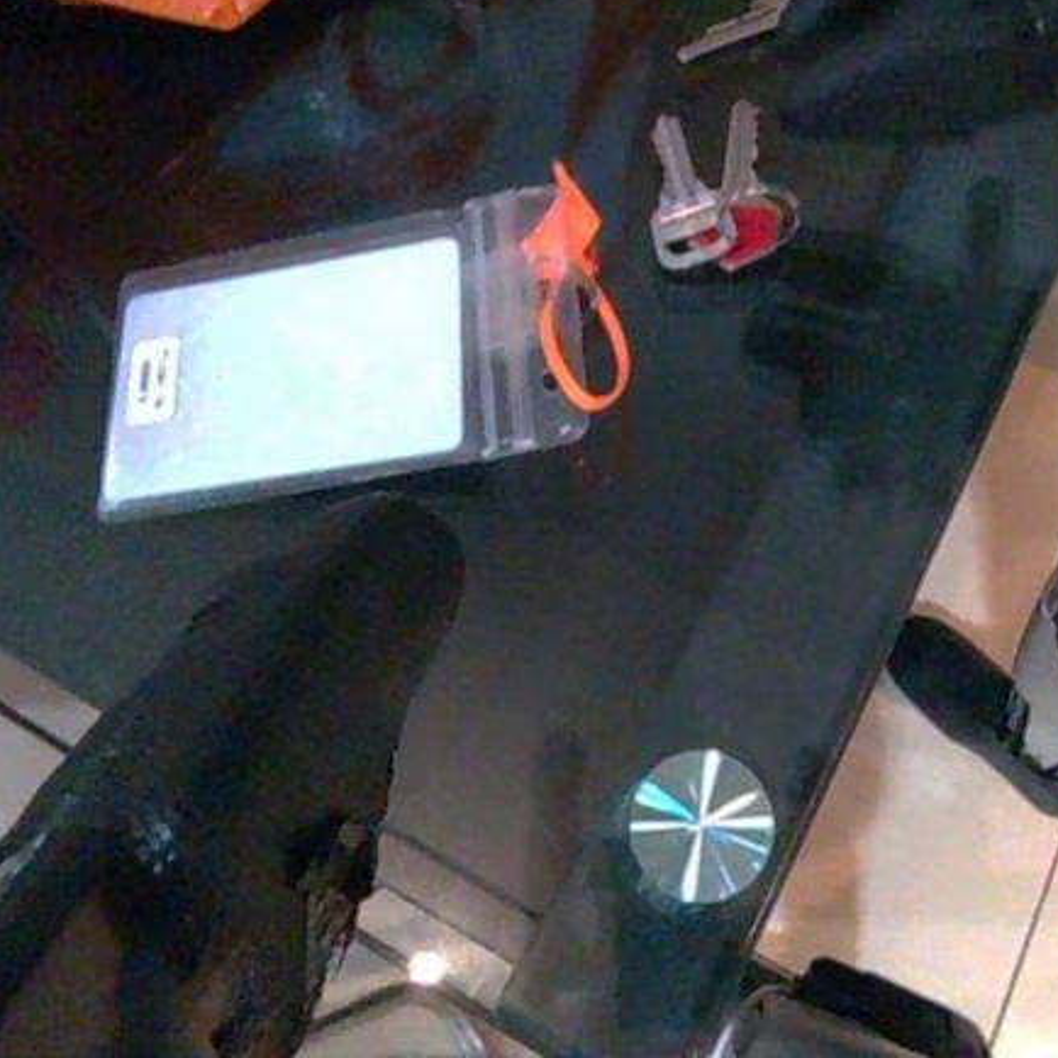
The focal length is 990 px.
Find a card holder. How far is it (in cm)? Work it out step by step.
Position in the image: (318, 366)
Edges: (110, 393), (540, 318)
Span in pixels = √((540 − 110)² + (393 − 318)²) = 436 px
Real span ≈ 10.3 cm
Depth = focal length × real span ÷ span in pixels = 990 × 10.3 ÷ 436 = 23.4 cm
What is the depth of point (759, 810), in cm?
21.0
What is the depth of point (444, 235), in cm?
23.0
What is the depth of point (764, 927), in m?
0.21
